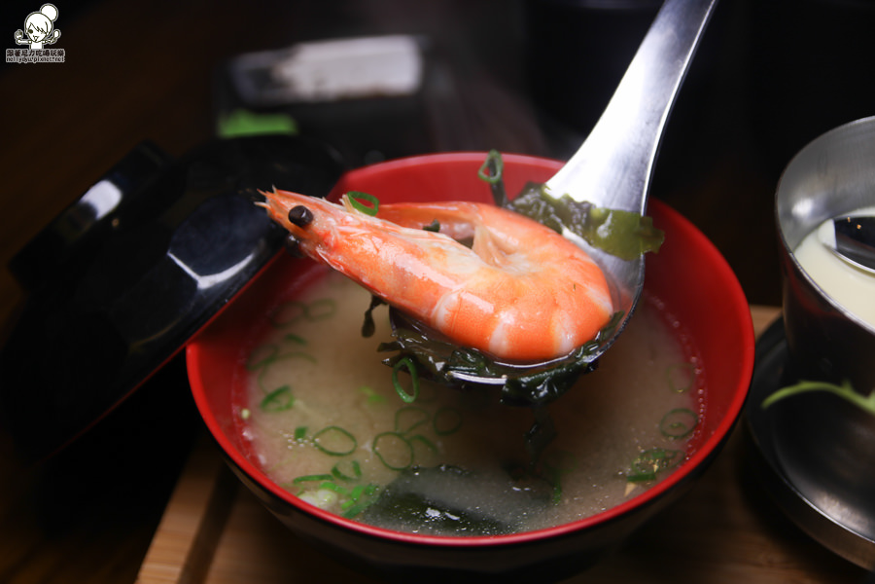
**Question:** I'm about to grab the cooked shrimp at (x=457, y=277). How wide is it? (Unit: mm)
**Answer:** Approximately 28 millimeters.

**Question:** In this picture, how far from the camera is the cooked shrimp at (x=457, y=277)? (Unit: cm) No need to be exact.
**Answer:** 17 centimeters or so.

